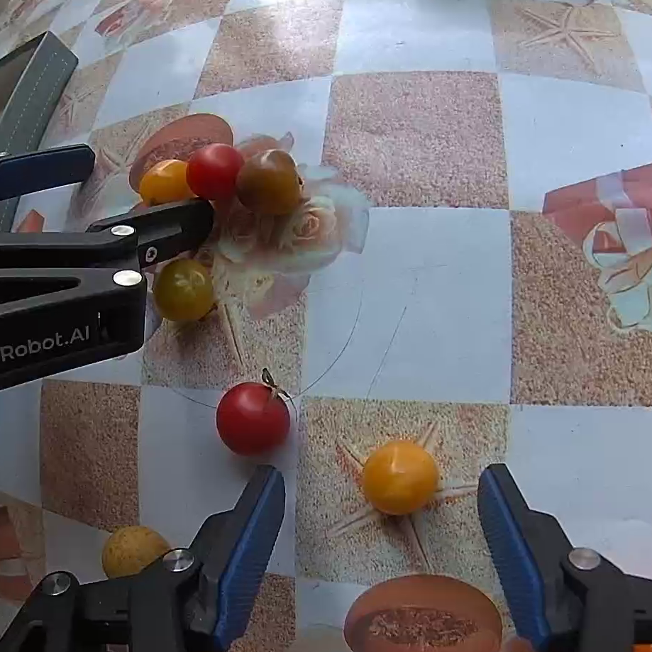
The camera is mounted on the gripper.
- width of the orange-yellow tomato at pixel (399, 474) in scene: 0.8 in
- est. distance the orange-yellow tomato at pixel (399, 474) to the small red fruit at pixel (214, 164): 4.7 in
